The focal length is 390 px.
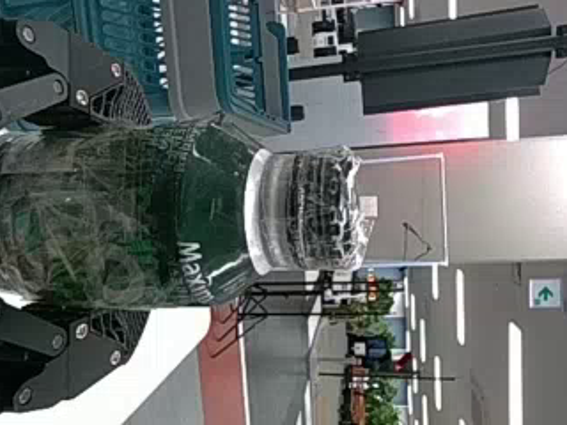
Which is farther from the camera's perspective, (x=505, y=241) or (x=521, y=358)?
(x=521, y=358)

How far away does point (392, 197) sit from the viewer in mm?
2280

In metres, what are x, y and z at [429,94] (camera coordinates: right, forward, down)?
(0.607, 1.573, -0.489)

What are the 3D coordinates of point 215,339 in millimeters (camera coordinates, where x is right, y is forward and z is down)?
(-491, 2796, 917)

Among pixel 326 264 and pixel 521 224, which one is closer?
pixel 326 264

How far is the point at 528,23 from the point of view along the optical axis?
1.417 m

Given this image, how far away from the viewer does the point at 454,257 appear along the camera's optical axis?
2.210 meters

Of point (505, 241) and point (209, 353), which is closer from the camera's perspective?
point (505, 241)

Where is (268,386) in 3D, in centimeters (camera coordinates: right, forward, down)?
(-13.4, 349.3, 158.5)

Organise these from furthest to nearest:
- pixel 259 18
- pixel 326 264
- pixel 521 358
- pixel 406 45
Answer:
pixel 521 358 → pixel 406 45 → pixel 259 18 → pixel 326 264

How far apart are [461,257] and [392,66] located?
4.123 ft

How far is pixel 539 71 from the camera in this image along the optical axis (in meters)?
1.453

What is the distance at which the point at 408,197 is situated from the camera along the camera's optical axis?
2.257 m

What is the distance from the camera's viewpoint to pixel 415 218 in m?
2.251

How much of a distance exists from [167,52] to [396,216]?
2088 millimetres

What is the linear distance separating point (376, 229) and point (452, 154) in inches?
24.10

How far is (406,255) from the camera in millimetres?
2267

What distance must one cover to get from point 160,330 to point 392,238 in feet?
5.919

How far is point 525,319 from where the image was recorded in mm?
3164

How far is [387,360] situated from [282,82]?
182.83 inches

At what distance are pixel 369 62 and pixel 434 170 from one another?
0.967 metres

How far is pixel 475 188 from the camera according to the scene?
216.3cm

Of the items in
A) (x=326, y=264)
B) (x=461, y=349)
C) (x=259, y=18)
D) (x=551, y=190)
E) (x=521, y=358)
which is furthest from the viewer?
(x=461, y=349)
